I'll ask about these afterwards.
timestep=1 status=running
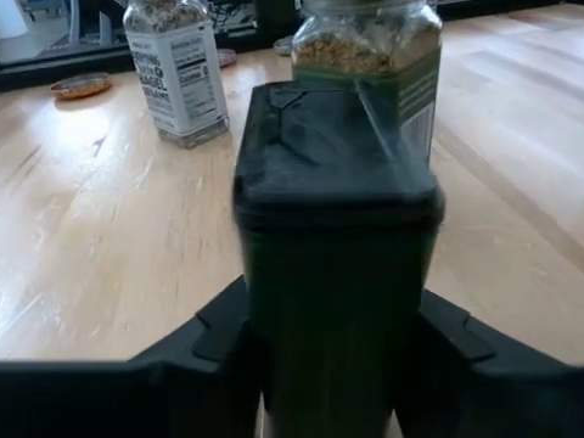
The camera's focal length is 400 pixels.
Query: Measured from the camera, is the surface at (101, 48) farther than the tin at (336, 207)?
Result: Yes
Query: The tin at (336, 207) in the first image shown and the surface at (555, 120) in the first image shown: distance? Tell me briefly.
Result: About 25.8 centimeters, straight-line.
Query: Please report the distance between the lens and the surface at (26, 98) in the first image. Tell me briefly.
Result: Depth: 42.1 centimeters.
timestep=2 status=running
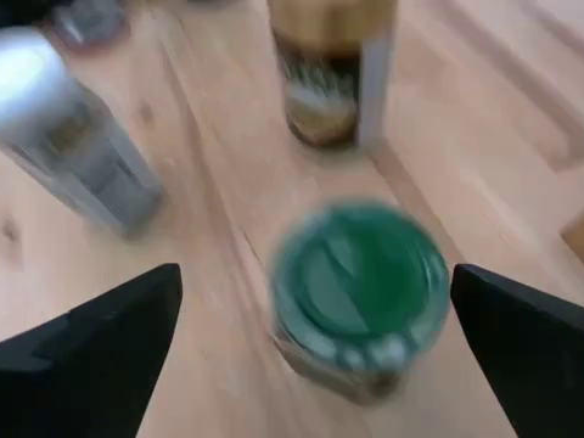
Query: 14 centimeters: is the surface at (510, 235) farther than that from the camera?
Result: Yes
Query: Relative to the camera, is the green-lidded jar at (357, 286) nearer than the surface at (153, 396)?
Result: Yes
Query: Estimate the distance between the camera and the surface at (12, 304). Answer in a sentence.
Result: It's roughly 22.4 centimeters from the lens.
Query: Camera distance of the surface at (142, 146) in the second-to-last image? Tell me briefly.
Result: Roughly 28.0 centimeters.
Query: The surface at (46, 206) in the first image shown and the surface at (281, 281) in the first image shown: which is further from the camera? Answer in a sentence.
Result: The more distant is the surface at (46, 206) in the first image shown.
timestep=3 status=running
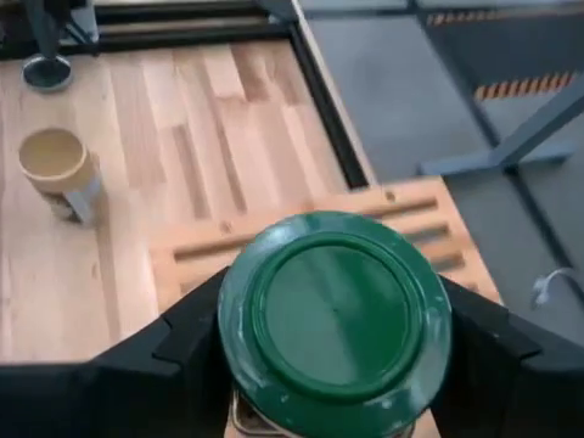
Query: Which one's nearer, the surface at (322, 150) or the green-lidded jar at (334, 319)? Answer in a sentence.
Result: The green-lidded jar at (334, 319) sits closer.
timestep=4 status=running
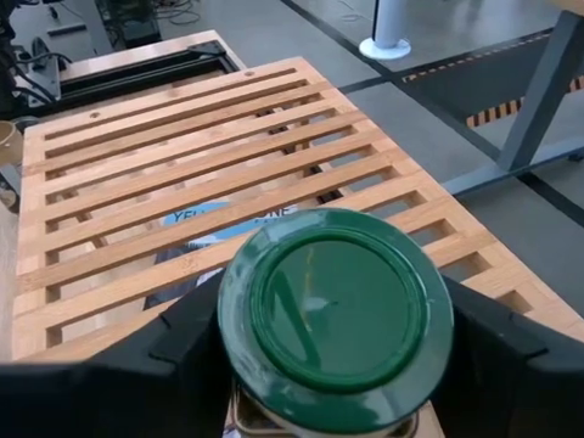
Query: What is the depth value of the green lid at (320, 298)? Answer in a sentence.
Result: It's roughly 7.4 centimeters from the lens.
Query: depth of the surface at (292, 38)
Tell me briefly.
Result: Somewhere near 244.5 centimeters.
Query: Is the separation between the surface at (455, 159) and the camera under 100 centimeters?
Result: No
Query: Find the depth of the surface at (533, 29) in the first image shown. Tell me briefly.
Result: Maybe 41.7 centimeters.
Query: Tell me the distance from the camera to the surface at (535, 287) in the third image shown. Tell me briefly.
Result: Roughly 138.2 centimeters from the viewpoint.
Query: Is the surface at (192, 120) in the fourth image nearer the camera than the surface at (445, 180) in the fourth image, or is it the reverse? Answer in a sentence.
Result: That would be the surface at (192, 120) in the fourth image.
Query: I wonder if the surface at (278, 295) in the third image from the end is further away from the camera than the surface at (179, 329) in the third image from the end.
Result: No
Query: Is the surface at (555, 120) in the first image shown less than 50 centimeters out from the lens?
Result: Yes
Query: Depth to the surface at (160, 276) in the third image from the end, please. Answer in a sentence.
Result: I'd estimate 9.4 centimeters.
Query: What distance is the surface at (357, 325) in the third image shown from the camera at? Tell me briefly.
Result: Maybe 7.1 centimeters.
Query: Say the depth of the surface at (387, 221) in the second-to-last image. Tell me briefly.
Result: Close to 31.9 centimeters.
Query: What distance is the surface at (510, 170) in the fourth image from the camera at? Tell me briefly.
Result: 144.3 centimeters from the camera.
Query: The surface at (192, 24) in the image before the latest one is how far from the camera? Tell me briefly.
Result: 58.2 centimeters, roughly.
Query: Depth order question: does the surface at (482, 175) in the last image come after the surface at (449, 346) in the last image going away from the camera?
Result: Yes
